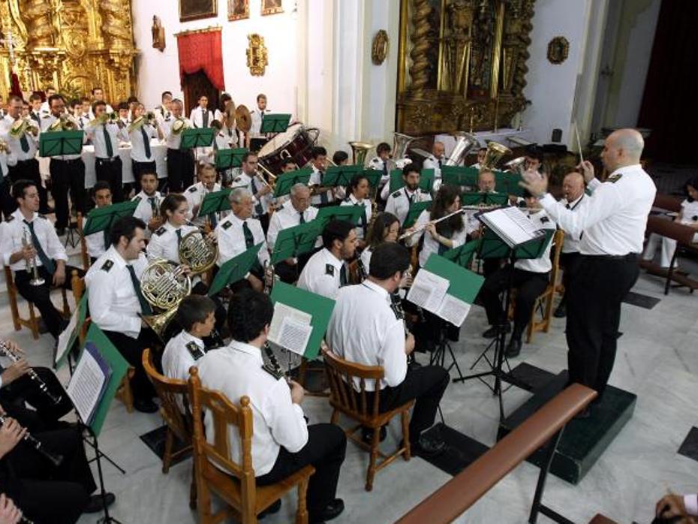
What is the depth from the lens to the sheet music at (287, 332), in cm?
349.2
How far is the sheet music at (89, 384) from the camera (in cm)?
276.2
